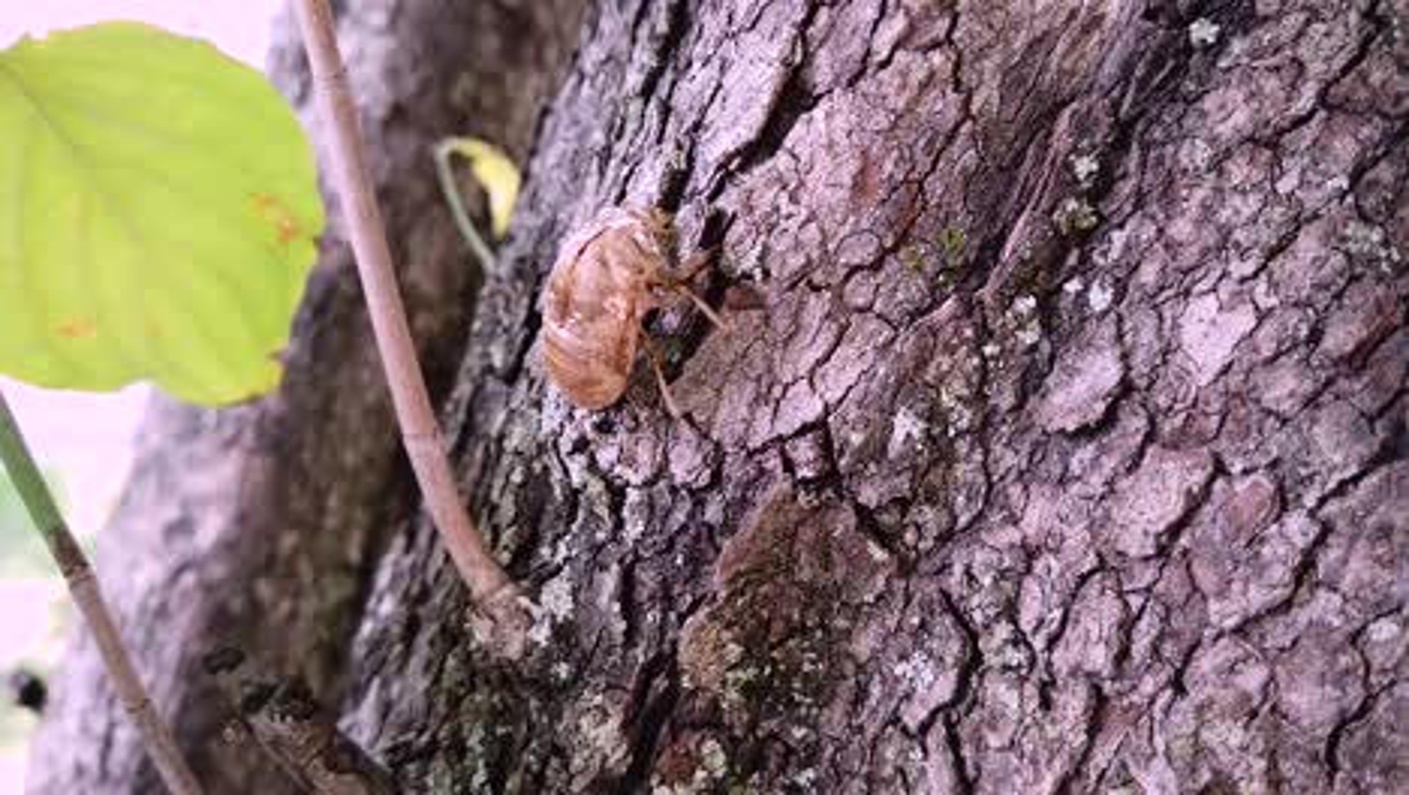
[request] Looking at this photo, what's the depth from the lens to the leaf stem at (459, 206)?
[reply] ~16.0 in
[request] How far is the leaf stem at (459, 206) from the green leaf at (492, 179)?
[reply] ~0.3 in
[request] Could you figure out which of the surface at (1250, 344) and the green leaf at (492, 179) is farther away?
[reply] the green leaf at (492, 179)
